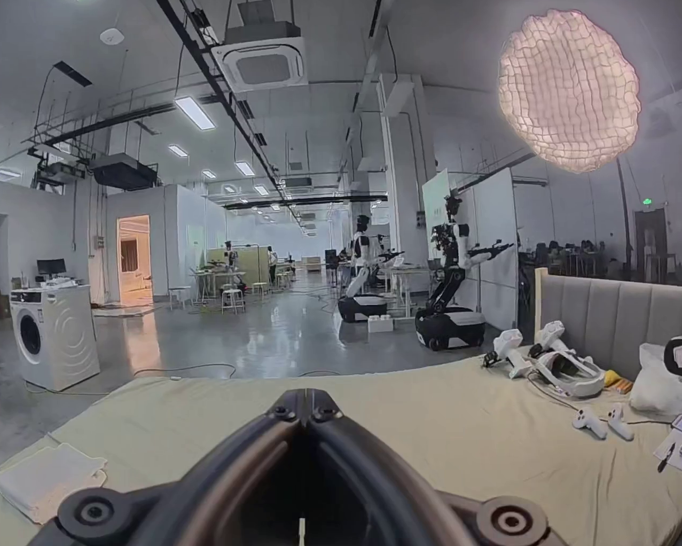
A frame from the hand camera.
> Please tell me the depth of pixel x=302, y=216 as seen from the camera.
7708 millimeters
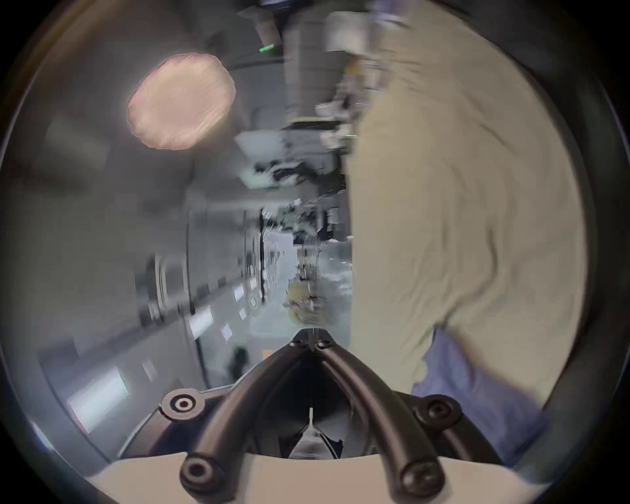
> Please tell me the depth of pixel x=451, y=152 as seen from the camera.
299 millimeters
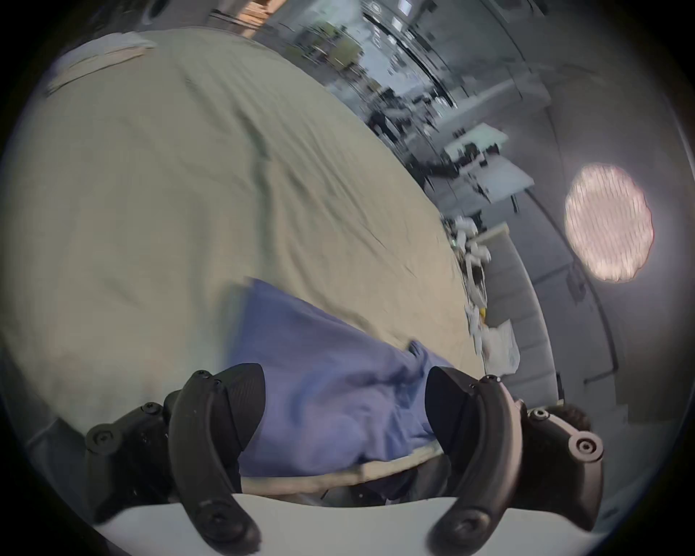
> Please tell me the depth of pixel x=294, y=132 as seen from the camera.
312 millimeters
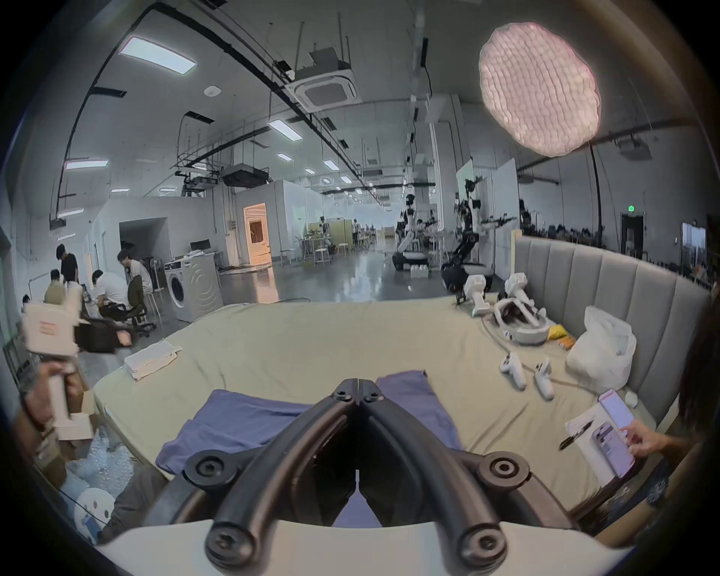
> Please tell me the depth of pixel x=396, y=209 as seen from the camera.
7184 millimeters
